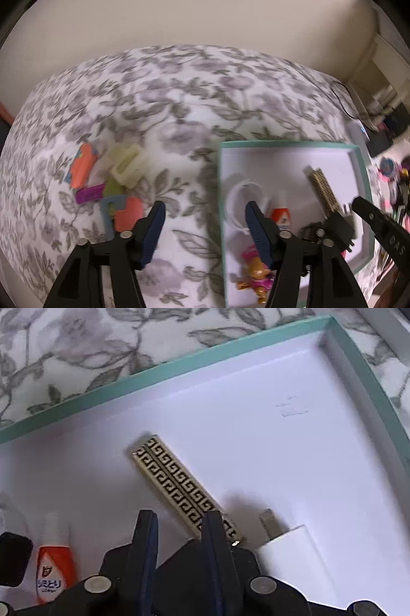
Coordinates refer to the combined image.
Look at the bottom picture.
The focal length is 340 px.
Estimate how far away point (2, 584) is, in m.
0.182
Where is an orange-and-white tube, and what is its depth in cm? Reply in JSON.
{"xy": [54, 566], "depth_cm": 18.0}
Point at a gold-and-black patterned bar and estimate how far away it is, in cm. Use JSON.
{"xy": [183, 487], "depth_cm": 18.8}
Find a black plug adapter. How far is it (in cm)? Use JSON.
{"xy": [186, 566], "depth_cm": 15.3}
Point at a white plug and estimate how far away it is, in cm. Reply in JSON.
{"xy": [290, 539], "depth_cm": 14.0}
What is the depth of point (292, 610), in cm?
6.6
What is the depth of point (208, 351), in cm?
20.6
